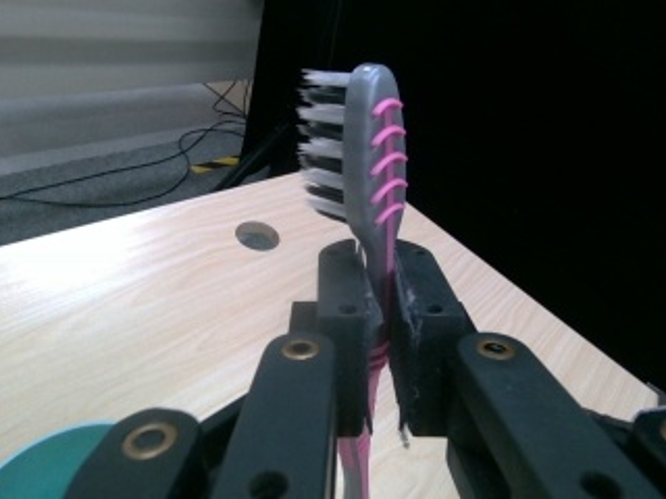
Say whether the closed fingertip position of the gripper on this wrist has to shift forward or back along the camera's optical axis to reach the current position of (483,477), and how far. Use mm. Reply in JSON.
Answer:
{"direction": "back", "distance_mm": 45}

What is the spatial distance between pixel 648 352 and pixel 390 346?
1.076 meters

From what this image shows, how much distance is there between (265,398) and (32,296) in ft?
1.248

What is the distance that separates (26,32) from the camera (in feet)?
3.817

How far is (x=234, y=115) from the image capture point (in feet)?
6.695

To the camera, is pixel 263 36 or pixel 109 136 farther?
pixel 109 136

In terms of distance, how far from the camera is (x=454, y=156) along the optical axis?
3.738 feet

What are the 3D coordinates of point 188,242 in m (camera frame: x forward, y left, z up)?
(0.461, 0.148, 0.007)

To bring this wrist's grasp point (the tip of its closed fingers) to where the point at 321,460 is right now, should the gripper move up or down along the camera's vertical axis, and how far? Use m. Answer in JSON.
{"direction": "down", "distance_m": 0.016}

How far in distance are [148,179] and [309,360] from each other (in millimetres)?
1649

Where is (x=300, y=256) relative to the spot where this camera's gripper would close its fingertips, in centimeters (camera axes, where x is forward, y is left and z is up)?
(38.5, 4.4, 0.0)

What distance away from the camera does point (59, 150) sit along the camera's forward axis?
4.873 feet

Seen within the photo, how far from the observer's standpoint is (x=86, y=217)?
134.2cm

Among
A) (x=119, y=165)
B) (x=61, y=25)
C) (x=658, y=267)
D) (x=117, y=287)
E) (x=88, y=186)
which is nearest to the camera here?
(x=117, y=287)

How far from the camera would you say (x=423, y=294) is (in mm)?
85

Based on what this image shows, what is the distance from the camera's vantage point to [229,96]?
6.863 ft

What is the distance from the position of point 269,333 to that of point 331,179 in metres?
0.333

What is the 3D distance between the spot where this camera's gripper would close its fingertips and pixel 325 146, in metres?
0.038

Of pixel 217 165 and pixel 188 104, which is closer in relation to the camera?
pixel 217 165

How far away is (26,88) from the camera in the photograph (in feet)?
4.088

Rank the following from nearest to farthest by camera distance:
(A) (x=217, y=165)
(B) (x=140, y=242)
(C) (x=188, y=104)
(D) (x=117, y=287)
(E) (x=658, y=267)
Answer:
(D) (x=117, y=287), (B) (x=140, y=242), (E) (x=658, y=267), (A) (x=217, y=165), (C) (x=188, y=104)

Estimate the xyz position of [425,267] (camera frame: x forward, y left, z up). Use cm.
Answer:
(9.5, -1.9, -0.4)

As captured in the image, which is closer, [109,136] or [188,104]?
[109,136]

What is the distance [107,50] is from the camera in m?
1.349

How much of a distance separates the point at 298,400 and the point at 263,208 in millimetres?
493

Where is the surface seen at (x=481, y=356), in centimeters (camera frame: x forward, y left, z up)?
(7.0, -2.3, -1.7)

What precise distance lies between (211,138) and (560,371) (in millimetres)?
1709
